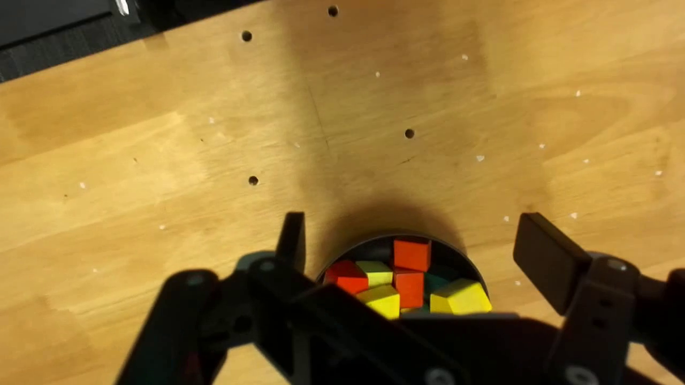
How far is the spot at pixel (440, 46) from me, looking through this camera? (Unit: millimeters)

366 mm from the camera.

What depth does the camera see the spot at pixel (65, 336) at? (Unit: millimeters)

Roughly 418 mm from the viewpoint.

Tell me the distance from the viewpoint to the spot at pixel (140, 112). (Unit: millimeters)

Around 368 mm.

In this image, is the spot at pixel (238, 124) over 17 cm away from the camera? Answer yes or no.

Yes

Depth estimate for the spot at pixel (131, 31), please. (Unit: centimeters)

33.8 cm.

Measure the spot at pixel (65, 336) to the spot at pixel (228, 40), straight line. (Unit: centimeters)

approx 35.3 cm

